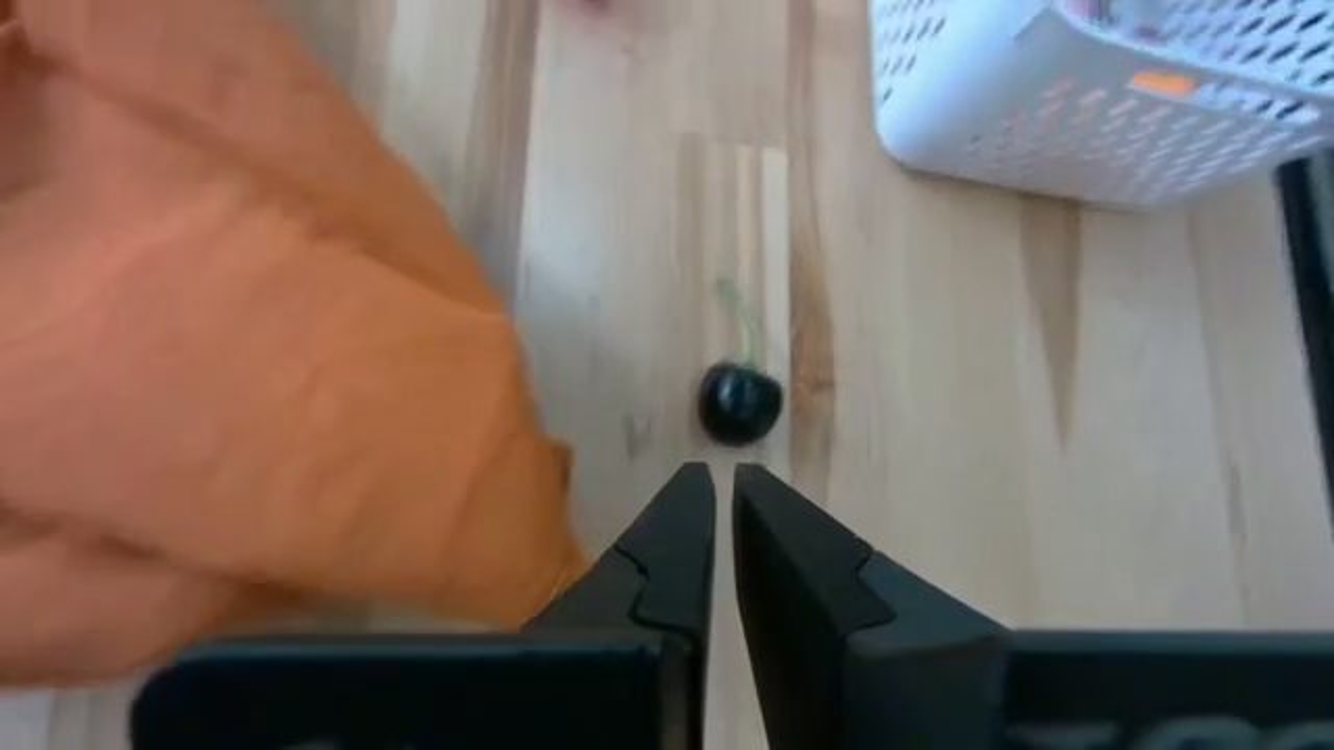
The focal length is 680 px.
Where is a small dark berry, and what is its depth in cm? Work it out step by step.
Position in the image: (738, 392)
Endpoints: (725, 445), (751, 368)
Apparent size = √((751 − 725)² + (445 − 368)²) = 81 px
Real size ≈ 2.4 cm
Distance from the camera = focal length × real size ÷ apparent size = 680 × 2.4 ÷ 81 = 20.1 cm
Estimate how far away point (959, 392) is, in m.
0.233
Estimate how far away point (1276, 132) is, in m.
0.194
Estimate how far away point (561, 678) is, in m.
0.034
